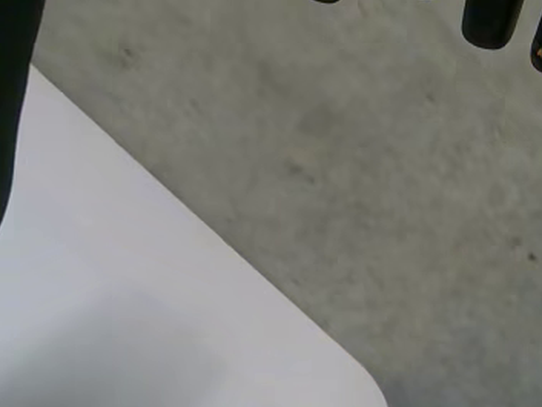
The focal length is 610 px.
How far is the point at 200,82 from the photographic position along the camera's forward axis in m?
0.599

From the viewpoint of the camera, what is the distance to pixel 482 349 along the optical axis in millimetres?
620

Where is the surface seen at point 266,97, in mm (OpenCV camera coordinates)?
(-4, -103, 592)

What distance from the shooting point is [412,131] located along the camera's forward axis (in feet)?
1.886

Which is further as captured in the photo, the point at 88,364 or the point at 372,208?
the point at 372,208

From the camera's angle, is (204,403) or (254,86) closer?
(204,403)

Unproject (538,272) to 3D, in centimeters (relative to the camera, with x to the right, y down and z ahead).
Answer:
(26.7, 6.9, 58.8)

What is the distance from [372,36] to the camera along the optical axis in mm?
558

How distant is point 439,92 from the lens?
1.839 feet

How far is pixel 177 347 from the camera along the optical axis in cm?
45.1

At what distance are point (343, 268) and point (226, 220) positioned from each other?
0.428 feet

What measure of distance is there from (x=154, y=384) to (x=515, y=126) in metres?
0.392

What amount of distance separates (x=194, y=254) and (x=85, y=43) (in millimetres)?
236

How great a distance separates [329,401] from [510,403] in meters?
0.228

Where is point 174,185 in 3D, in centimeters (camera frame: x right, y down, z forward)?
(-9.9, -1.9, 63.1)

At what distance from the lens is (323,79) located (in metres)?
0.577

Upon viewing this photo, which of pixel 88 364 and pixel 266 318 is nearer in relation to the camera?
pixel 88 364

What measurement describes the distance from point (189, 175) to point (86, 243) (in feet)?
0.560

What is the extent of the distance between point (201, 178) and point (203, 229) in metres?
0.052

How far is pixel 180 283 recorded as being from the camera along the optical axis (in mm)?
527

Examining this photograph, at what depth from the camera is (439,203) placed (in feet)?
1.930
